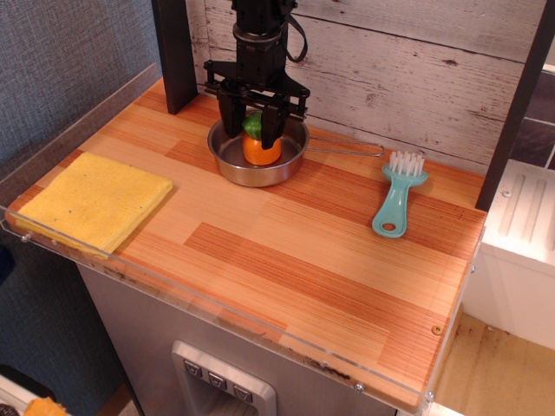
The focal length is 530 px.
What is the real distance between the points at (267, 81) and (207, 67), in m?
0.059
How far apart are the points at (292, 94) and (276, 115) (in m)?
0.025
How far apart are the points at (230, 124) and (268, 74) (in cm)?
6.7
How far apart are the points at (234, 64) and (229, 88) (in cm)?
2.3
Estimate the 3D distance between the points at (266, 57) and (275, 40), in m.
0.016
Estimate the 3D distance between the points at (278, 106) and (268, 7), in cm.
8.6
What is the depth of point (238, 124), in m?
0.506
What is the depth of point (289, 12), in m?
0.427
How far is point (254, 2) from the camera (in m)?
0.403
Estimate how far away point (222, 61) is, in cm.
47.7
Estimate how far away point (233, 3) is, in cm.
41.9
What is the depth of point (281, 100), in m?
0.459
